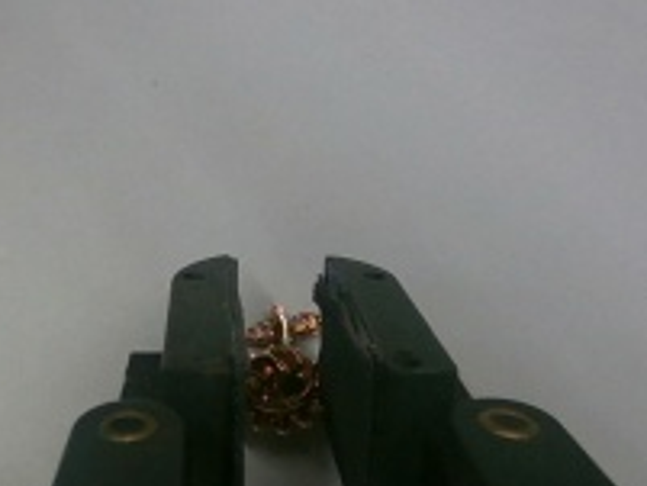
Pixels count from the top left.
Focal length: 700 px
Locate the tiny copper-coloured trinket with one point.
(281, 381)
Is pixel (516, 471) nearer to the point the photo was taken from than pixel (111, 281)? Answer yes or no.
yes
